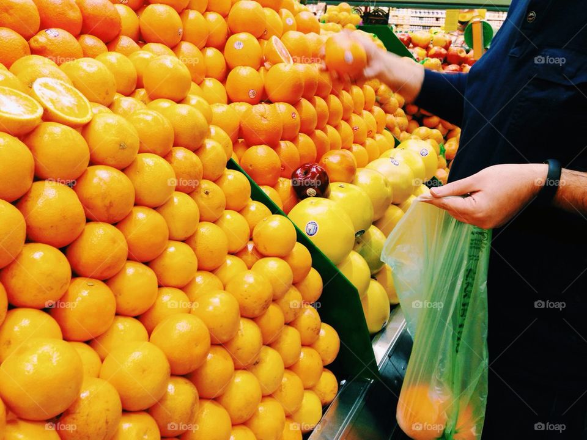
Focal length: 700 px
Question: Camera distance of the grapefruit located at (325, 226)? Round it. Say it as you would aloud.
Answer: one hundred twenty-two centimetres

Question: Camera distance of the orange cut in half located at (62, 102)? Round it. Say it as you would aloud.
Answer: eighty-five centimetres

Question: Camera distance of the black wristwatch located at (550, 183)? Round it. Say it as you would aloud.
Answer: eighty-seven centimetres

